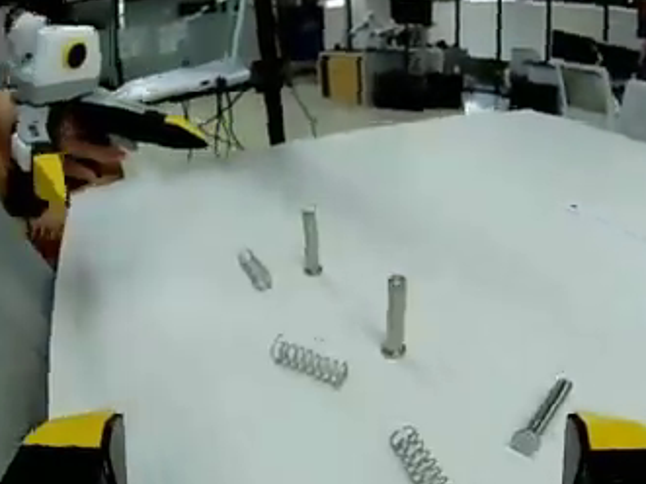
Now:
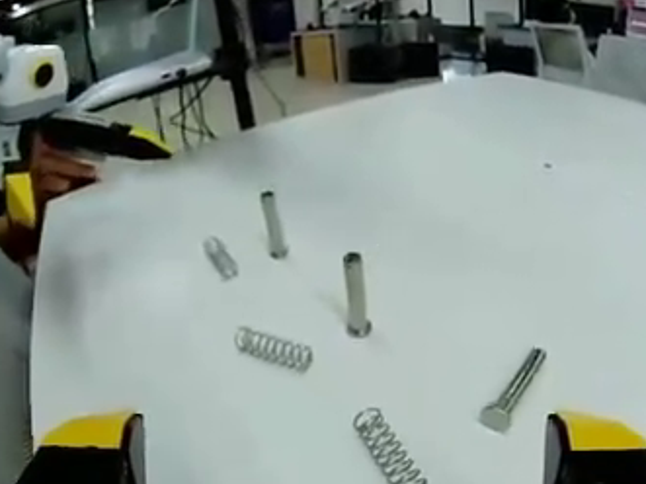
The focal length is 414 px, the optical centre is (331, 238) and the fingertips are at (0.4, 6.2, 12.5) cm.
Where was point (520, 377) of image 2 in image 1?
[548, 405]
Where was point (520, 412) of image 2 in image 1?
[547, 438]
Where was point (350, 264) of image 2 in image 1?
[394, 286]
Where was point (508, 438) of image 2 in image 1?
[535, 461]
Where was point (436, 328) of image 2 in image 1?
[467, 353]
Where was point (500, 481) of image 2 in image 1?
out of view
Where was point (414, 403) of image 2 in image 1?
[448, 424]
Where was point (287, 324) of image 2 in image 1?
[323, 340]
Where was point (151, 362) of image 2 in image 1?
[180, 366]
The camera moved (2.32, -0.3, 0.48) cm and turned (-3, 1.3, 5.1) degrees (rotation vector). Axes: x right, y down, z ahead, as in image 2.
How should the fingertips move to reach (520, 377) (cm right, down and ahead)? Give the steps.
Match in image 1: (548, 405)
Lens distortion: too large to triangulate
Estimated depth ≈ 20.8 cm
Right of the camera ≈ 10.8 cm
Down from the camera ≈ 7.9 cm
Offset = (right, down, depth) − fingertips = (10.8, 7.9, 20.8) − (0.4, 6.2, 12.5) = (10.4, 1.7, 8.3) cm
Is that point where the fingertips would close? no
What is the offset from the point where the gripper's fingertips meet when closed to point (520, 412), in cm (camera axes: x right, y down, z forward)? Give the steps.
Match in image 1: (547, 438)
Lens distortion: too large to triangulate
Estimated depth ≈ 19.5 cm
Right of the camera ≈ 10.3 cm
Down from the camera ≈ 9.5 cm
Offset = (right, down, depth) − fingertips = (10.3, 9.5, 19.5) − (0.4, 6.2, 12.5) = (9.9, 3.3, 7.0) cm
Is that point where the fingertips would close? no
